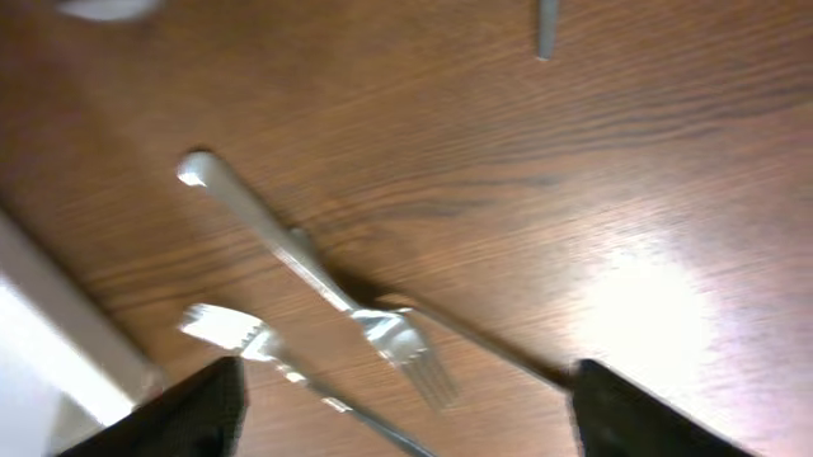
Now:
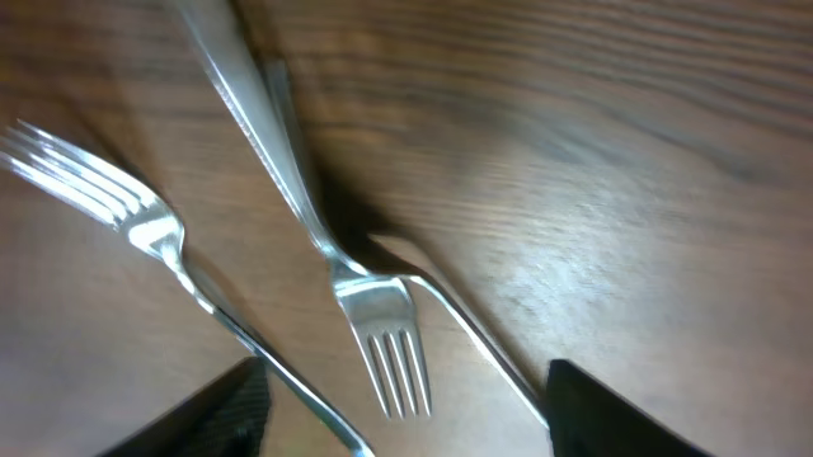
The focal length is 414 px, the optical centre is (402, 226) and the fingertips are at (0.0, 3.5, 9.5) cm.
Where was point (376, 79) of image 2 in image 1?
[345, 216]
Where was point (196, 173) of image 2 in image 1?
[277, 300]
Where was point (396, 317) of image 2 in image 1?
[414, 344]
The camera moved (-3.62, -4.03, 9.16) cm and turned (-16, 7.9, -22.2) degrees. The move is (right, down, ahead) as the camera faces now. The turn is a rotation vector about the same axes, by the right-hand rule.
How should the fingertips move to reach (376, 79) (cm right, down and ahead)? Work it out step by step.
In image 1: (345, 216)
Lens distortion: small
With the camera's turn undone = (345, 216) rotated by (16, -7.9, 22.2) degrees = (314, 62)
Shift in x = 314 - 376 = -62 px
Pixels from centre = 314 - 402 = -88 px
Depth = (focal length * move right - pixels from centre * move ahead) / shift = (414 * (-3.62) - (-88) * 9.16) / (-62) = (-1498.68 - (-806.08)) / (-62) = -692.6 / (-62) = 11.2 cm
Right of the camera = (x - centre x) * depth / focal length = (376 - 402) * 11.2 / 414 = -0.7 cm
Down from the camera = (y - centre y) * depth / focal length = (79 - 226) * 11.2 / 414 = -4.0 cm
From the fingertips = (right, down, depth) - fingertips = (-0.7, -4.0, 11.2) - (0.0, 3.5, 9.5) = (-0.7, -7.5, 1.7) cm
Between the fingers? no
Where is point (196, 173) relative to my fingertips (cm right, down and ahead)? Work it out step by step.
In image 1: (277, 300)
Lens distortion: small
With the camera's turn undone = (277, 300) rotated by (16, -7.9, 22.2) degrees = (214, 119)
Shift in y = 119 - 173 = -54 px
Pixels from centre = 119 - 226 = -107 px
Depth = (focal length * move down - pixels from centre * move ahead) / shift = (414 * (-4.03) - (-107) * 9.16) / (-54) = (-1668.42 - (-980.12)) / (-54) = -688.3 / (-54) = 12.7 cm
Right of the camera = (x - centre x) * depth / focal length = (196 - 402) * 12.7 / 414 = -6.3 cm
Down from the camera = (y - centre y) * depth / focal length = (173 - 226) * 12.7 / 414 = -1.6 cm
From the fingertips = (right, down, depth) - fingertips = (-6.3, -1.6, 12.7) - (0.0, 3.5, 9.5) = (-6.3, -5.1, 3.2) cm
Between the fingers? no
